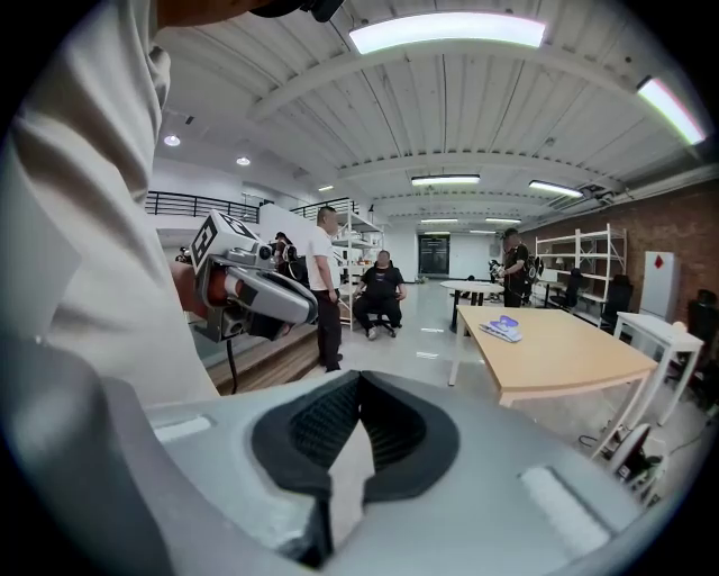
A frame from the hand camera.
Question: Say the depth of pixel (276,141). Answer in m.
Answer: Roughly 1.712 metres

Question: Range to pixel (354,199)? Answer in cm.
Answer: Roughly 381.2 centimetres

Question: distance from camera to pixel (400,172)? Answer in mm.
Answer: Roughly 3033 millimetres

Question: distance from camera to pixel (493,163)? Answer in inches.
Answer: Roughly 74.4 inches

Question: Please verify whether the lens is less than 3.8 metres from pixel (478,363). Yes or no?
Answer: Yes

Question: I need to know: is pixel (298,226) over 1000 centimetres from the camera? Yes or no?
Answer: No

